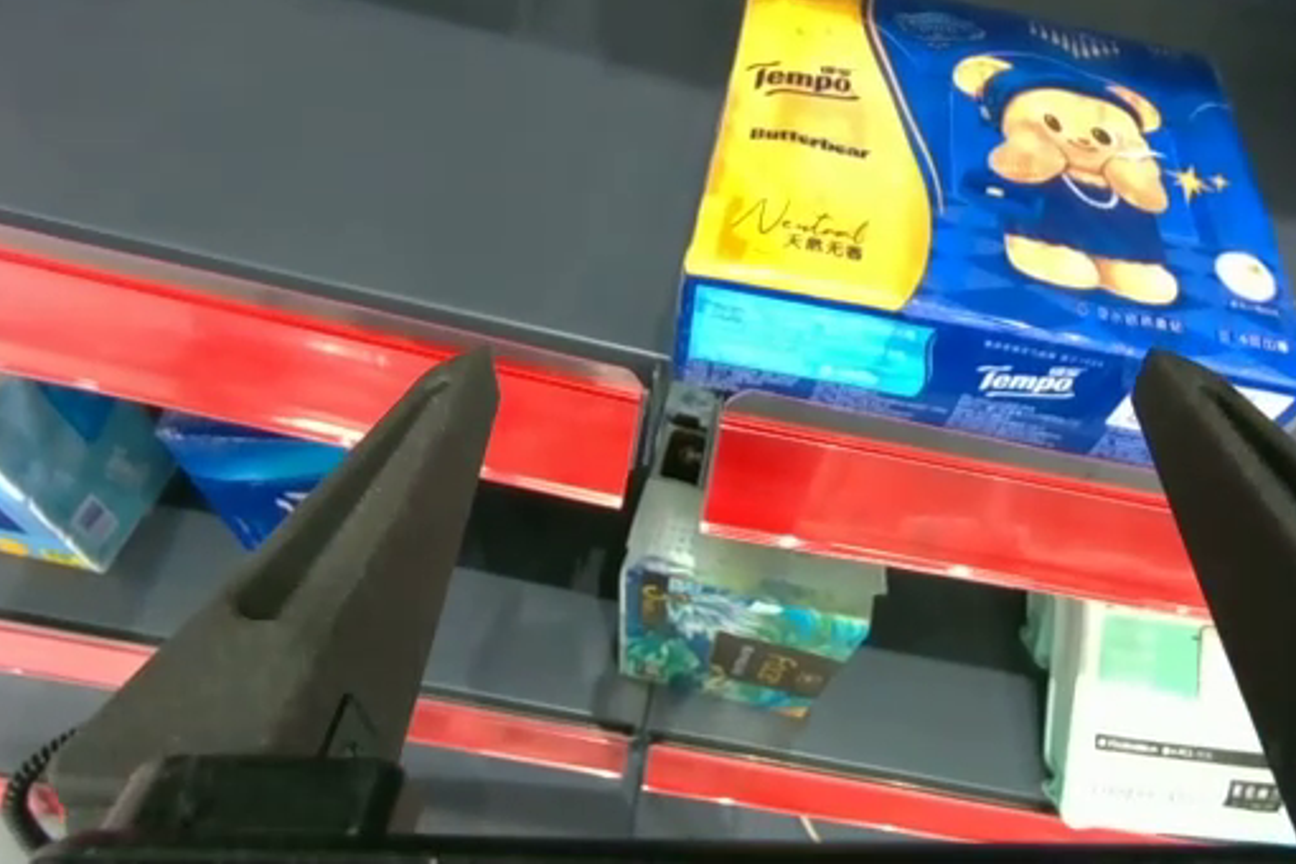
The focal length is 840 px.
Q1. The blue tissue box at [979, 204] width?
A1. Somewhere near 0.155 m.

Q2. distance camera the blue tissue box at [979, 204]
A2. Close to 0.215 m.

